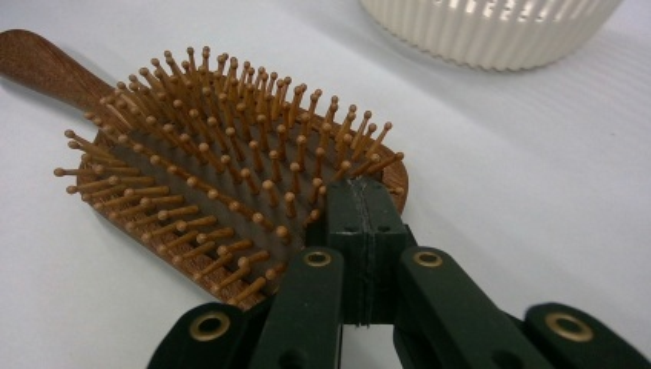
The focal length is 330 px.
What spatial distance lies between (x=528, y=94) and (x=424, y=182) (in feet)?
0.268

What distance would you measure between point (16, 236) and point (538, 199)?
217 millimetres

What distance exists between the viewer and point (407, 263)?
68mm

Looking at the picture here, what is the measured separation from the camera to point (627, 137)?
15.5cm

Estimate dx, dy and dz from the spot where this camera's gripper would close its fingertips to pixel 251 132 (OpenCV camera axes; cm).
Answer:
(-3.7, -2.6, 1.6)

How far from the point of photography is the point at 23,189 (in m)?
0.149

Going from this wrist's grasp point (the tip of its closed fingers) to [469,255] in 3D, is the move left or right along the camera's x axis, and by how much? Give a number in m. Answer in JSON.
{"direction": "right", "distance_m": 0.046}

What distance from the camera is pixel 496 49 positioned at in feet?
0.541

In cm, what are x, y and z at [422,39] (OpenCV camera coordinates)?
(5.3, -7.8, 17.9)

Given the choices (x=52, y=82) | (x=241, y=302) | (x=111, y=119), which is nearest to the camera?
(x=241, y=302)

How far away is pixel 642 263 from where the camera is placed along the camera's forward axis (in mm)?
123

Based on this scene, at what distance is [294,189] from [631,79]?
7.63 inches

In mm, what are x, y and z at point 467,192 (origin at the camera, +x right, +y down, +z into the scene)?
(61, 4, 142)

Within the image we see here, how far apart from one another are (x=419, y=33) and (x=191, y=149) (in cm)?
13.4

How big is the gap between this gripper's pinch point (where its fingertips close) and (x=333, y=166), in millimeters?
15

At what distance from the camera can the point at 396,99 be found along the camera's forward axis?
172 millimetres

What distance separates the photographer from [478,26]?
0.157 metres

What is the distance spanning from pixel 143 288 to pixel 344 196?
0.087 m

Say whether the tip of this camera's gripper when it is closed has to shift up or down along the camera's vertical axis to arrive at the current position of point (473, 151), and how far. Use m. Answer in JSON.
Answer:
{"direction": "up", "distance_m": 0.022}

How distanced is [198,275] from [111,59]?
0.171 m

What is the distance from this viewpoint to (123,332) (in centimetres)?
11.6

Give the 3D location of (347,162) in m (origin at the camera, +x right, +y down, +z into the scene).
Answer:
(0.008, -0.007, 0.115)

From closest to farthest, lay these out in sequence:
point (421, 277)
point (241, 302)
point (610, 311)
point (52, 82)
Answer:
point (421, 277)
point (241, 302)
point (610, 311)
point (52, 82)

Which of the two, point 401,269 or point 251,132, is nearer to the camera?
point 401,269

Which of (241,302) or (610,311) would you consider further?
(610,311)

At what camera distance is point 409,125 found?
16.3 centimetres

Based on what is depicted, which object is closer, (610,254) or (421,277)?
(421,277)
